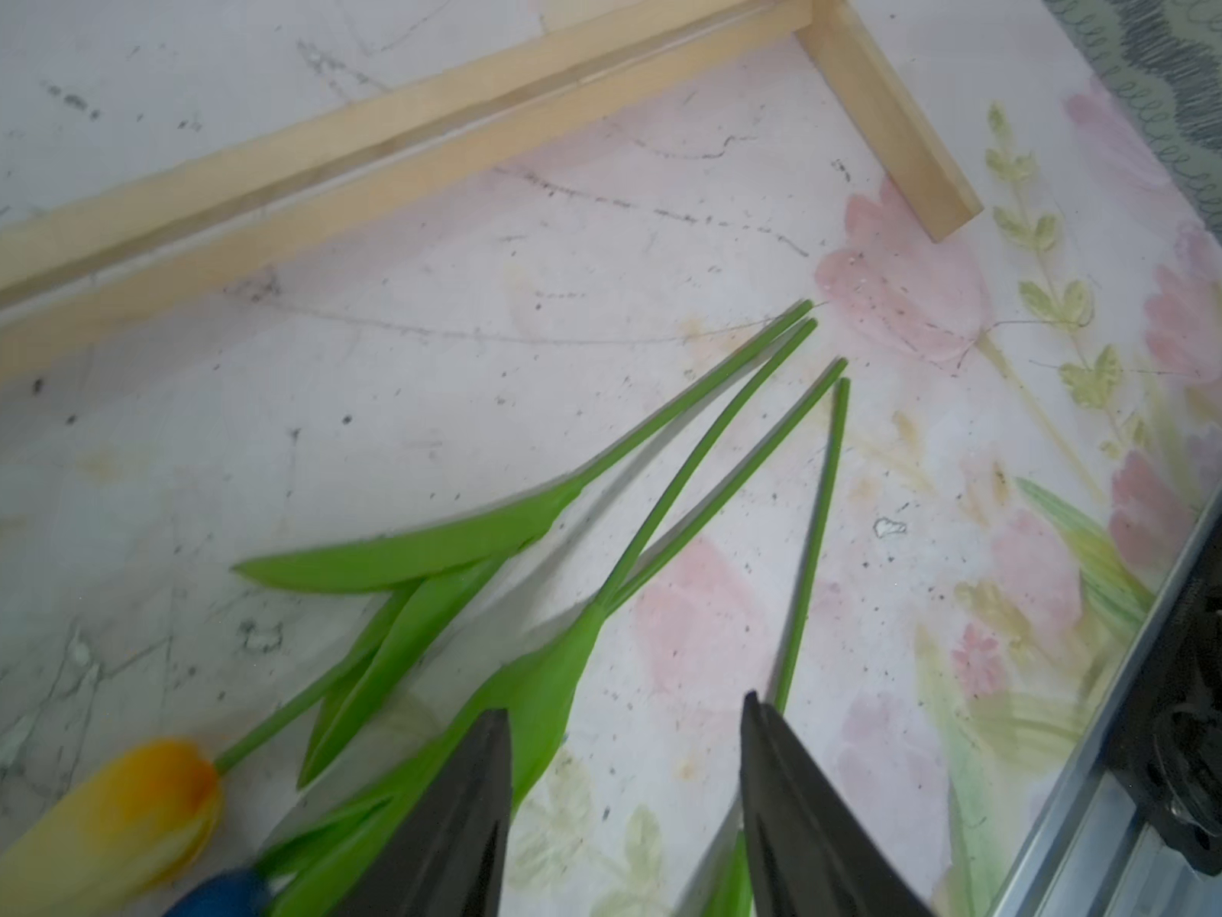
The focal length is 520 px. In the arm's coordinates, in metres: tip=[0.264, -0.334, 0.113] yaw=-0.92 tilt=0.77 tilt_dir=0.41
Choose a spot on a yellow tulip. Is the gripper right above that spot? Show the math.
Yellow tulip: pixel (130, 826)
Going straight down, the gripper lands at: (574, 679)
Offset right in the picture: about -0.109 m
Offset up in the picture: about -0.026 m
Picture right, in the arm's axes = (cos(yaw), sin(yaw)) = (cos(-0.92), sin(-0.92)) = (0.606, -0.796)
Picture up, in the arm's axes = (-sin(yaw), cos(yaw)) = (0.796, 0.606)
Move = offset right * picture right + offset up * picture up = -0.109 * (0.606, -0.796) + (-0.026) * (0.796, 0.606) = (-0.087, 0.071) m
Target = tip + move = (0.264, -0.334) + (-0.087, 0.071) = (0.177, -0.263) m
Distance to move = sqrt((-0.087)^2 + 0.071^2) = 0.112 m
Lined up (within 0.02 m)? 0.112 >= 0.02, so no
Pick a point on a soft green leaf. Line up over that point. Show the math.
Soft green leaf: pixel (1037, 300)
Going straight down, the gripper lands at: (574, 679)
Offset right in the picture: about 0.269 m
Offset up in the picture: about 0.178 m
Picture right, in the arm's axes = (cos(yaw), sin(yaw)) = (cos(-0.92), sin(-0.92)) = (0.606, -0.796)
Picture up, in the arm's axes = (-sin(yaw), cos(yaw)) = (0.796, 0.606)
Move = offset right * picture right + offset up * picture up = 0.269 * (0.606, -0.796) + 0.178 * (0.796, 0.606) = (0.305, -0.106) m
Target = tip + move = (0.264, -0.334) + (0.305, -0.106) = (0.569, -0.440) m
Distance to move = sqrt(0.305^2 + (-0.106)^2) = 0.323 m
Lined up to begin with (within 0.02 m)? 0.323 >= 0.02, so no
